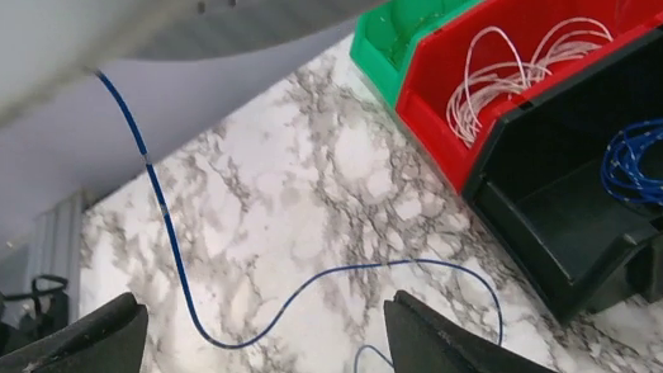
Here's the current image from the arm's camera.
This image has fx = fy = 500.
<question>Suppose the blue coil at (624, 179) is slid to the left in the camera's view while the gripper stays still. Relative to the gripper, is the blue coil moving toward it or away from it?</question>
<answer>Toward it.</answer>
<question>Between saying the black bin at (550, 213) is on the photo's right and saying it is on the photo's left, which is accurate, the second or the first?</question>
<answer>The first.</answer>
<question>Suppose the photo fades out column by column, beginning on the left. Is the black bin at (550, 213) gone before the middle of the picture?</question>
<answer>No.</answer>
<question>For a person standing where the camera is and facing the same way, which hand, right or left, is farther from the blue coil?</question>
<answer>Left.</answer>
